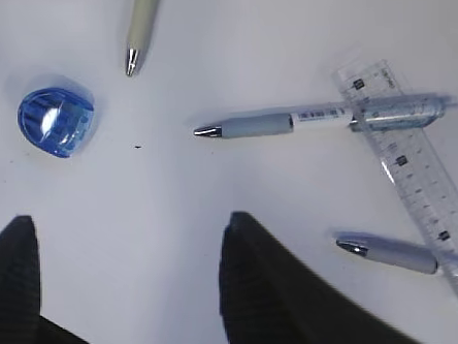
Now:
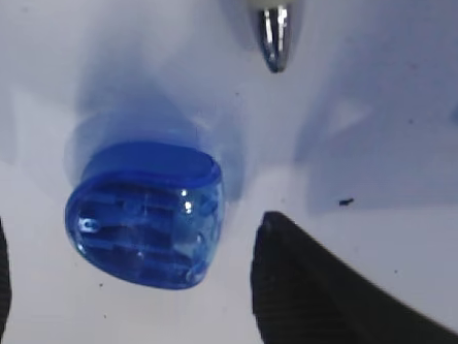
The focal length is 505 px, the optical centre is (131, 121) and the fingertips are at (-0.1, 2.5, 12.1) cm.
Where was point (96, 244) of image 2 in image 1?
[29, 123]
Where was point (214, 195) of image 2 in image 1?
[88, 115]
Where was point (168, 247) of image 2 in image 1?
[60, 134]
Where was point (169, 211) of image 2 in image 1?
[66, 117]
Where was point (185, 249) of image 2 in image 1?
[67, 136]
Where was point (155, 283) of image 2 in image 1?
[47, 147]
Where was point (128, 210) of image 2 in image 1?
[49, 111]
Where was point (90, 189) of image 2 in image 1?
[37, 94]
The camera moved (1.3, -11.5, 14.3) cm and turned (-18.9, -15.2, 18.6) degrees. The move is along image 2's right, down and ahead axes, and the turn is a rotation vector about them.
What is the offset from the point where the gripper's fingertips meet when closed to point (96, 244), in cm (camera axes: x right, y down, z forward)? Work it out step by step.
Match in image 1: (29, 123)
Lens distortion: small
Corrected for the turn = (29, 123) rotated by (18.9, 15.2, -18.6) degrees = (140, -34)
Disparity in y = -34 - 244 = -278 px
Pixels from centre = -34 - 121 = -155 px
Depth = (focal length * move down - pixels from centre * move ahead) / disparity = (505 * (-11.5) - (-155) * 14.3) / (-278) = (-5807.5 - (-2216.5)) / (-278) = -3591 / (-278) = 12.9 cm
Right of the camera = (x - centre x) * depth / focal length = (96 - 131) * 12.9 / 505 = -0.9 cm
Down from the camera = (y - centre y) * depth / focal length = (244 - 121) * 12.9 / 505 = 3.1 cm
From the fingertips = (right, down, depth) - fingertips = (-0.9, 3.1, 12.9) - (-0.1, 2.5, 12.1) = (-0.8, 0.6, 0.8) cm
Between the fingers? yes
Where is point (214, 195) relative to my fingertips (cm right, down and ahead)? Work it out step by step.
Match in image 1: (88, 115)
Lens distortion: small
Corrected for the turn = (88, 115) rotated by (18.9, 15.2, -18.6) degrees = (195, -65)
Disparity in y = -65 - 195 = -260 px
Pixels from centre = -65 - 121 = -186 px
Depth = (focal length * move down - pixels from centre * move ahead) / disparity = (505 * (-11.5) - (-186) * 14.3) / (-260) = (-5807.5 - (-2659.8)) / (-260) = -3147.7 / (-260) = 12.1 cm
Right of the camera = (x - centre x) * depth / focal length = (214 - 131) * 12.1 / 505 = 2.0 cm
Down from the camera = (y - centre y) * depth / focal length = (195 - 121) * 12.1 / 505 = 1.8 cm
From the fingertips = (right, down, depth) - fingertips = (2.0, 1.8, 12.1) - (-0.1, 2.5, 12.1) = (2.1, -0.7, 0.0) cm
Between the fingers? maybe
